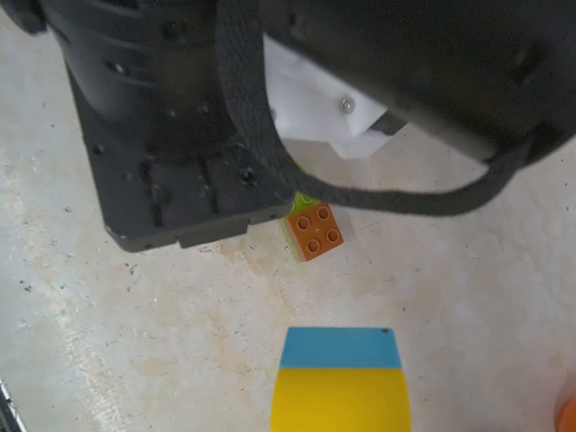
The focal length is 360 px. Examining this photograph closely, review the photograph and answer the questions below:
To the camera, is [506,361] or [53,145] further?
[506,361]

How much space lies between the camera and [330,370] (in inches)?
3.22

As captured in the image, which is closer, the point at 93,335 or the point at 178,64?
the point at 178,64

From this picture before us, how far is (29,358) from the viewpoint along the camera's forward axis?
0.837 ft

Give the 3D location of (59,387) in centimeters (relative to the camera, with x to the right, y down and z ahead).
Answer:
(-15.0, 10.9, 25.5)

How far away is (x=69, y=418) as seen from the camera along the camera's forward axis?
0.833ft

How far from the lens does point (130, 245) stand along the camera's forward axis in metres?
0.134

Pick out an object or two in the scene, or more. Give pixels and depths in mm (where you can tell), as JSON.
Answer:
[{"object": "yellow brick", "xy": [339, 418], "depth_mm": 73}, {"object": "blue brick", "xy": [339, 348]}]

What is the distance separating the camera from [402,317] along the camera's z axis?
0.964 ft

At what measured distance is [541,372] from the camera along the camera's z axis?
309 mm

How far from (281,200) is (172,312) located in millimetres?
169

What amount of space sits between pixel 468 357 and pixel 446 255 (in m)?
0.091

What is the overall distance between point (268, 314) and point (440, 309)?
152 mm

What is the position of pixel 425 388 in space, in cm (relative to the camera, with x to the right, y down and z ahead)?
(12.2, 14.3, 29.0)

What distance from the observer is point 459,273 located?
0.306 metres

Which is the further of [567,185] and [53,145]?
[567,185]

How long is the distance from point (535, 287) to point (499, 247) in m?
0.056

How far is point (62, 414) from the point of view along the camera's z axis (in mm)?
254
